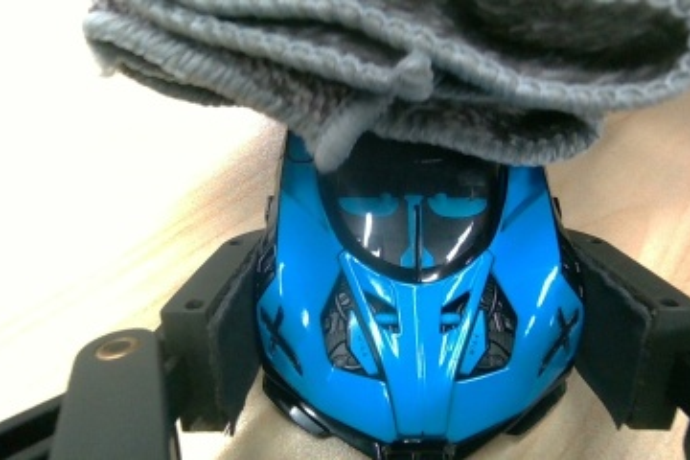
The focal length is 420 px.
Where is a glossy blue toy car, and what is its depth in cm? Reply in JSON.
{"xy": [418, 286], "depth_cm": 7.5}
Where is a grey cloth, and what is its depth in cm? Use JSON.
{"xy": [493, 79], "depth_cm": 6.4}
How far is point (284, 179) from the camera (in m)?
0.086
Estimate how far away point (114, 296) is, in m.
0.108
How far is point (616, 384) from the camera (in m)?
0.070
